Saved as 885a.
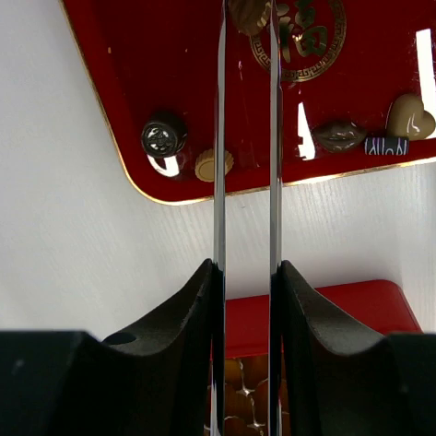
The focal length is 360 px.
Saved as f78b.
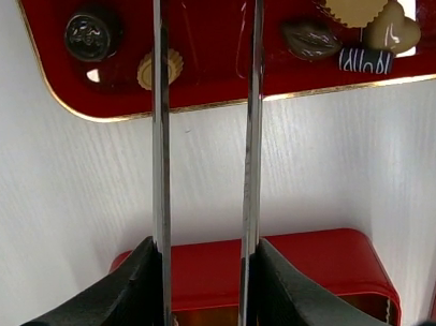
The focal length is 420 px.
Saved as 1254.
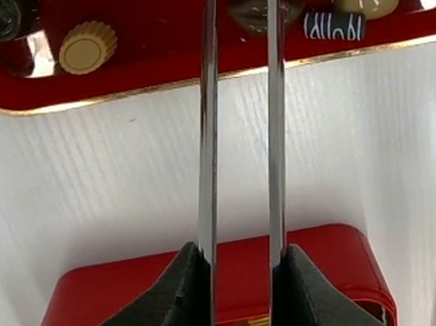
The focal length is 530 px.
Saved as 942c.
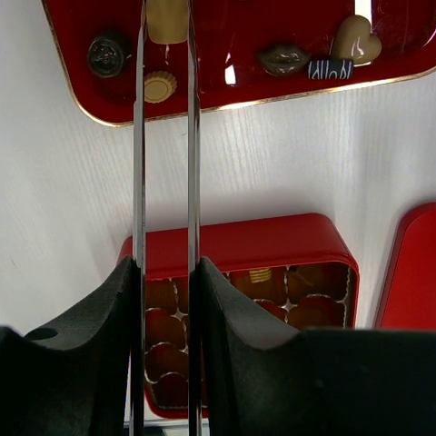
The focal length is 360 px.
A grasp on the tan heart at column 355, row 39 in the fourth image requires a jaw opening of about 0.028 m.
